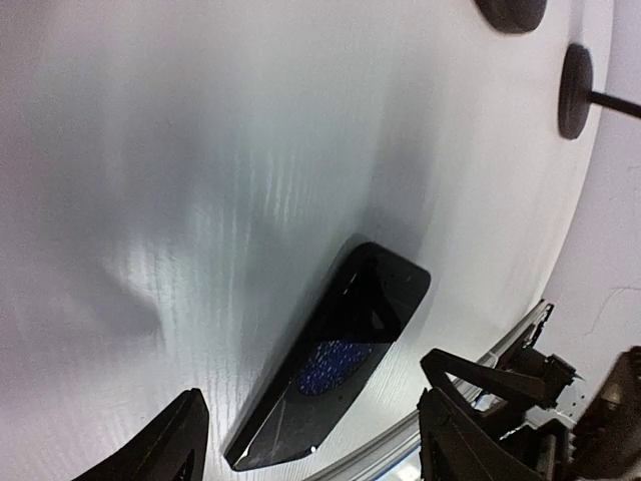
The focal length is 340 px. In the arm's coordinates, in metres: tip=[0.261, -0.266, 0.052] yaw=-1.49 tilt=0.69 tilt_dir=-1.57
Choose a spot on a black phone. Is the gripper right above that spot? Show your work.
Black phone: pixel (375, 293)
Where the gripper would land: (234, 330)
Offset right in the image ~ 0.068 m
Offset up in the image ~ -0.008 m (measured in the arm's xy plane; from this camera angle, the point appears above the landing spot)
Image right, in the arm's axes = (cos(yaw), sin(yaw)) = (cos(-1.49), sin(-1.49)) = (0.081, -0.997)
Image up, in the arm's axes = (-sin(yaw), cos(yaw)) = (0.997, 0.081)
Move = offset right * image right + offset up * image up = 0.068 * (0.081, -0.997) + (-0.008) * (0.997, 0.081) = (-0.002, -0.068) m
New position = tip + move = (0.261, -0.266) + (-0.002, -0.068) = (0.259, -0.334) m
Distance to move = sqrt((-0.002)**2 + (-0.068)**2) = 0.068 m
Lined up (within 0.02 m)? 0.068 >= 0.02, so no
